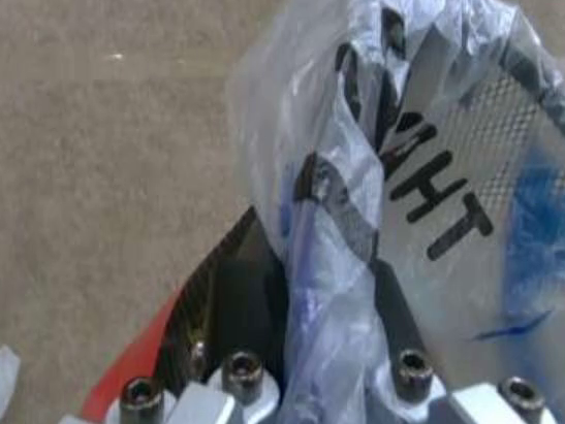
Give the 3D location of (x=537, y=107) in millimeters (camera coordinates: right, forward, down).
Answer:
(89, 185, -27)

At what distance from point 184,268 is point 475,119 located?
13.72 inches

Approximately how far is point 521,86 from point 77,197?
0.405 meters

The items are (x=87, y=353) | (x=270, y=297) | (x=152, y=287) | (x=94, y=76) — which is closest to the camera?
(x=270, y=297)

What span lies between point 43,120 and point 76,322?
0.174 meters

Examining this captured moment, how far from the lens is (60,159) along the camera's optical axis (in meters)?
0.486

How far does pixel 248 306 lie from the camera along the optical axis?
109mm

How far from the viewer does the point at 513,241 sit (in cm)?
20.7

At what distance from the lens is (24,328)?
0.401m

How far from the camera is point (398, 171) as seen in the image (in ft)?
0.633

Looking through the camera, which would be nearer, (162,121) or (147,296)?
(147,296)

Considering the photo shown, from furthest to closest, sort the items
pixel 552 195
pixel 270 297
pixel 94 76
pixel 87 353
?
1. pixel 94 76
2. pixel 87 353
3. pixel 552 195
4. pixel 270 297

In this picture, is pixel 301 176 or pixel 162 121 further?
pixel 162 121

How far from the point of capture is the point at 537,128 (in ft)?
0.619

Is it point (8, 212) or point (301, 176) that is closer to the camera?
point (301, 176)

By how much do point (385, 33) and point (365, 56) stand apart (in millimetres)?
12

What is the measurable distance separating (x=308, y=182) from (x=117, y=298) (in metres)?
0.372

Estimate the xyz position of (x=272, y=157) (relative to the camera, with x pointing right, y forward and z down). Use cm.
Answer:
(-0.3, 12.9, -1.0)

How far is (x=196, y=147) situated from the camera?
22.10 inches

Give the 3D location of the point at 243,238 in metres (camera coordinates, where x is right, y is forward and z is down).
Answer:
(-0.010, 0.130, 0.005)

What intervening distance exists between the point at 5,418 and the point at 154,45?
36.6cm

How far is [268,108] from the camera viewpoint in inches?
5.32

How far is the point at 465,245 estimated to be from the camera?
20.8 centimetres
